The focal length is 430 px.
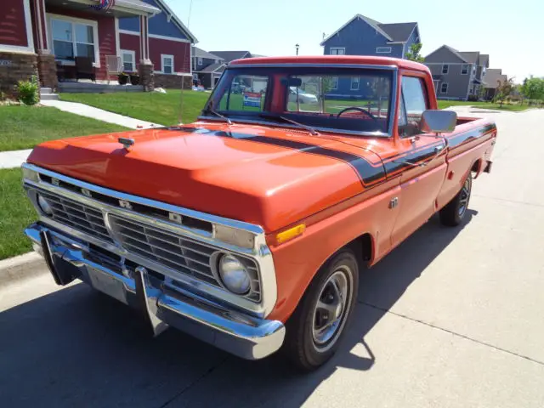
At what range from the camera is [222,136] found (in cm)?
310

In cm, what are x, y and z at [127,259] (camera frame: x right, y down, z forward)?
(-84, 32, 252)

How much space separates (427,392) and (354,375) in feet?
1.44

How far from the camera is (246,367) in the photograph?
9.05 ft

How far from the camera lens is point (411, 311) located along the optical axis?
3486mm

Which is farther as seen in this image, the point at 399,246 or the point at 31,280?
the point at 399,246

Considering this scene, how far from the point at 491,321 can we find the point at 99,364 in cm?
288

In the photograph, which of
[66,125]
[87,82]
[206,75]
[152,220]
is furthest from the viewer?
[206,75]

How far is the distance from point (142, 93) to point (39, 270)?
14456mm

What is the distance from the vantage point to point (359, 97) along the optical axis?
3.51 metres

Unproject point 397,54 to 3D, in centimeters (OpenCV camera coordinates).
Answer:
(1327, -1578, 4575)

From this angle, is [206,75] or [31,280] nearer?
[31,280]

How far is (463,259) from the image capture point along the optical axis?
4.56m

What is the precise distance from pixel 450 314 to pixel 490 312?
1.14 ft

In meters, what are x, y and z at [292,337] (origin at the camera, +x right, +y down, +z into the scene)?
(0.12, 0.75, 2.45)

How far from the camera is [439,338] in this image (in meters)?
3.12

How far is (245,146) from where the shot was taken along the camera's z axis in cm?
279

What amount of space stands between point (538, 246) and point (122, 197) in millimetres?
4778

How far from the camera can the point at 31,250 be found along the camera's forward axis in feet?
12.6

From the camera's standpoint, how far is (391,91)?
3.34 m

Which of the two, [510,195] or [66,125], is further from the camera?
[66,125]

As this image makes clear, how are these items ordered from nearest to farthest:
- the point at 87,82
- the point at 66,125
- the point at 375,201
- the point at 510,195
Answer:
the point at 375,201 → the point at 510,195 → the point at 66,125 → the point at 87,82

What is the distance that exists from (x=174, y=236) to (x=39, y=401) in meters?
1.25
